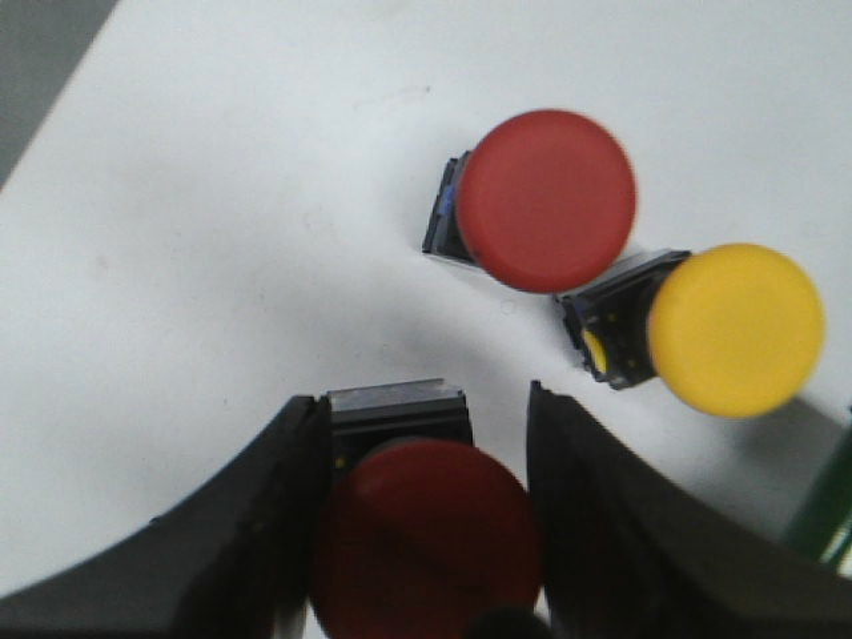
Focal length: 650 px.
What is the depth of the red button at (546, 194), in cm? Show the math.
Actual size ≈ 3.7 cm
Edge pixels: (546, 111), (546, 292)
Size in the image = 292 - 111 = 181 px
Depth = focal length * actual size / size in the image = 650 * 3.7 / 181 = 13.3 cm
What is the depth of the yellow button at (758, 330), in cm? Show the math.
Actual size ≈ 3.8 cm
Edge pixels: (647, 330), (823, 330)
Size in the image = 823 - 647 = 176 px
Depth = focal length * actual size / size in the image = 650 * 3.8 / 176 = 14.0 cm
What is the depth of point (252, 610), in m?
0.076
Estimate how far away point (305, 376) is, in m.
0.207
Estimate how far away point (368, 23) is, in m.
0.205
